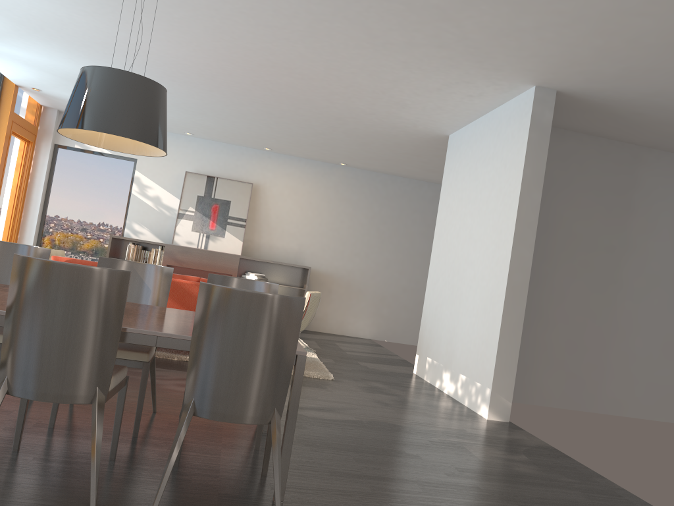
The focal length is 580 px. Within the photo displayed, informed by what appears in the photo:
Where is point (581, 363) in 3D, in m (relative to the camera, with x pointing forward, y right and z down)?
(6.67, 2.79, 1.32)

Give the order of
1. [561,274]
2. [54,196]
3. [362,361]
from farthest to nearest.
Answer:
[54,196]
[362,361]
[561,274]

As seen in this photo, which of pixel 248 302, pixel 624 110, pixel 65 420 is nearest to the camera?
pixel 248 302

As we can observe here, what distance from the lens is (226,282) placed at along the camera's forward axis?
3981 mm

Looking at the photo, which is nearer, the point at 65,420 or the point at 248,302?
the point at 248,302

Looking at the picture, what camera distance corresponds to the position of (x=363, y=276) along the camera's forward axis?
1105 centimetres

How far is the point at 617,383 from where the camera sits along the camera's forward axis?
6.74 m

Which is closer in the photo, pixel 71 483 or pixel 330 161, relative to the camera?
pixel 71 483

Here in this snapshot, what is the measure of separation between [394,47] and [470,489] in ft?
11.9

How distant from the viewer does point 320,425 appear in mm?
4222

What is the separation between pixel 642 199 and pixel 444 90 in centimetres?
281

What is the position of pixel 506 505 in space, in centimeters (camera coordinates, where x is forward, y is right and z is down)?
(317, 92, 140)

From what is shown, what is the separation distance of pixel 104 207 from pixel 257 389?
8764mm

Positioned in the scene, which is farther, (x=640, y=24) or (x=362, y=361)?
(x=362, y=361)

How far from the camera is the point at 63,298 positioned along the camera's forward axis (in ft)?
7.72

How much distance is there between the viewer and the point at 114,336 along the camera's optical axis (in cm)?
249

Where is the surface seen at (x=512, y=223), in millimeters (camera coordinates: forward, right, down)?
(5506, 1655, -234)

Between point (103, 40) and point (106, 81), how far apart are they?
12.2 feet

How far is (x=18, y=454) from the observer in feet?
9.19

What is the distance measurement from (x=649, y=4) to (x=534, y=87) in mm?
1726

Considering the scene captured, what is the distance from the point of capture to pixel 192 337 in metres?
2.56

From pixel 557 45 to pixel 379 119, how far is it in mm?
3135

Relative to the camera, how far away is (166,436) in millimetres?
3419
